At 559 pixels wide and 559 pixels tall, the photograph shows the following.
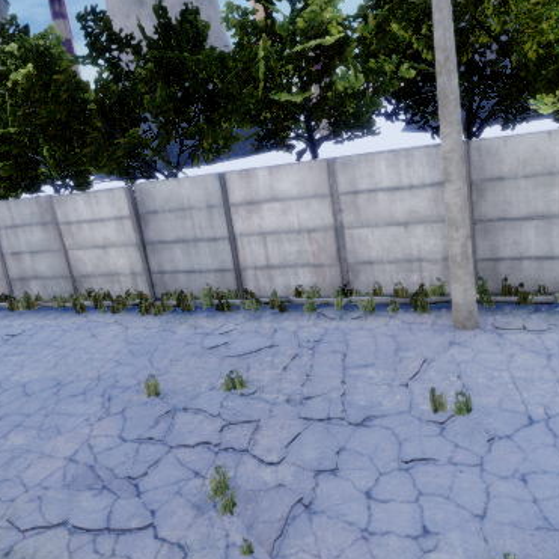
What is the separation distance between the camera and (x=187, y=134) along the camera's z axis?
46.6 ft

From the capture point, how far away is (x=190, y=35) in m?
14.4

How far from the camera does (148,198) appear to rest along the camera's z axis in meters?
13.9

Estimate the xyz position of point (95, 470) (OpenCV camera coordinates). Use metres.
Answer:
(-2.91, 2.95, 7.67)

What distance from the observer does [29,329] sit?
556 inches

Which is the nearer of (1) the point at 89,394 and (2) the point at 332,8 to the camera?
(1) the point at 89,394

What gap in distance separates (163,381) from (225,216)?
5.26m

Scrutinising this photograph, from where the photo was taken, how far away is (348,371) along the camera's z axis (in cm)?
948

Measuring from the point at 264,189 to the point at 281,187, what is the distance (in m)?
0.46

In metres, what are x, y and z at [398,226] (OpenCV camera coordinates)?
(2.88, -1.37, 12.21)

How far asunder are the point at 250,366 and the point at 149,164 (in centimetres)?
936

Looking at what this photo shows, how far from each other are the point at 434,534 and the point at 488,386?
332 centimetres

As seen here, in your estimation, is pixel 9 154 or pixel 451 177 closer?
pixel 451 177

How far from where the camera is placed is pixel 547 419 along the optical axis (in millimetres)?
7721

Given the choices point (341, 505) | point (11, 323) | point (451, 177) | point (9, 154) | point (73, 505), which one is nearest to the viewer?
point (341, 505)

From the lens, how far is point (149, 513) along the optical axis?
21.9ft

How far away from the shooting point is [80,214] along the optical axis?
1459 centimetres

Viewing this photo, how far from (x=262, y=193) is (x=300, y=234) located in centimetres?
149

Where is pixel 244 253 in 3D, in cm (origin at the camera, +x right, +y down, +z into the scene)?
(-104, -79, 1365)

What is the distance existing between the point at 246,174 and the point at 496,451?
853 cm

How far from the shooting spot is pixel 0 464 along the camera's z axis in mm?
8058

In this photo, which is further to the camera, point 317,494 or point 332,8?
point 332,8

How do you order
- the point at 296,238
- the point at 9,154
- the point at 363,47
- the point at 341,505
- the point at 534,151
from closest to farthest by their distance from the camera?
the point at 341,505
the point at 534,151
the point at 296,238
the point at 363,47
the point at 9,154
